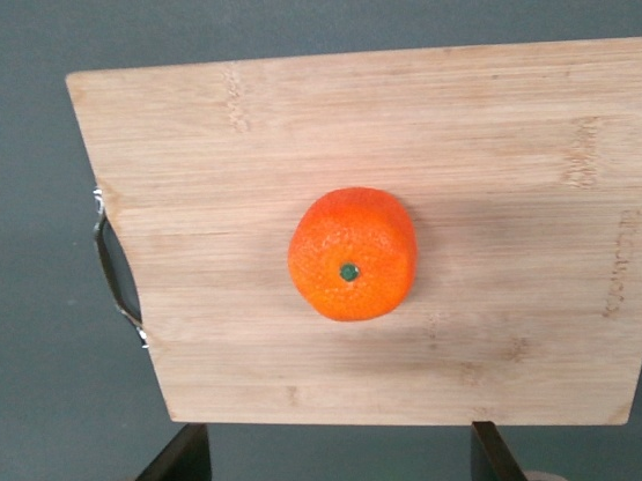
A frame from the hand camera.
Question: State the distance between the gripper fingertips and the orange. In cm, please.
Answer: Roughly 8.8 centimeters.

